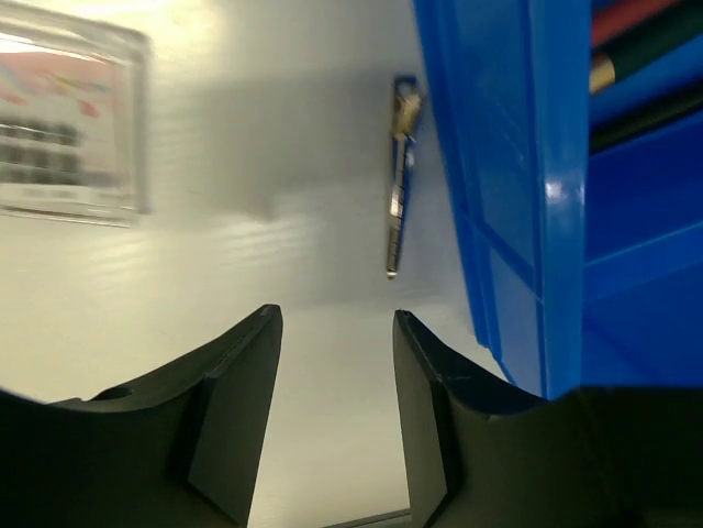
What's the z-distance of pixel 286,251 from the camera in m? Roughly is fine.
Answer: ~0.18 m
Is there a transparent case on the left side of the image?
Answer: Yes, there is.
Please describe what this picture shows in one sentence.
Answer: A gripper with two dark fingers is positioned above a pale, shiny surface holding a slender metallic and blue object, with a clear plastic case to the left and a blue container holding several stick-like items to the right.
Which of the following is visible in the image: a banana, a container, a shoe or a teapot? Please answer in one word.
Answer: Container
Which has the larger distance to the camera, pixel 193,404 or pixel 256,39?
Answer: pixel 256,39
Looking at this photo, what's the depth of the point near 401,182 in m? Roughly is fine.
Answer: ~0.17 m
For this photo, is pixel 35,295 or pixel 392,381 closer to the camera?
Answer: pixel 35,295
